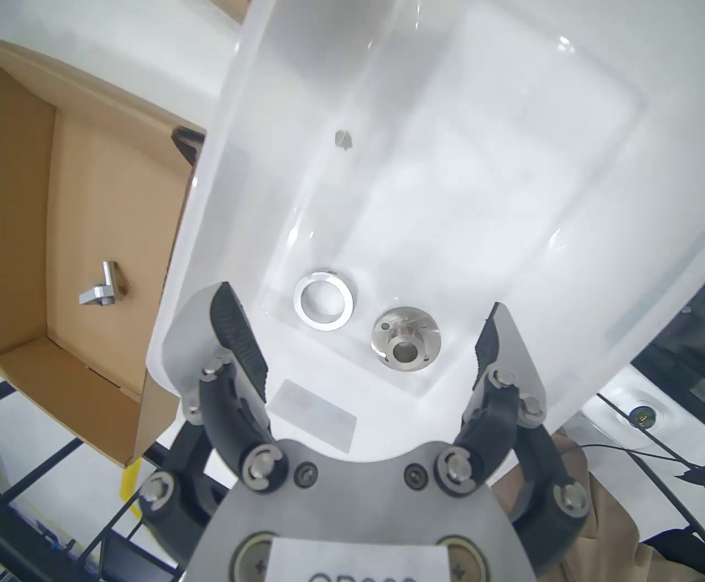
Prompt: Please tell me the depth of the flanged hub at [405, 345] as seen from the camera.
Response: 202 millimeters

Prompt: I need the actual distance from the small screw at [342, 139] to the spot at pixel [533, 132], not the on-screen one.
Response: 119 millimeters

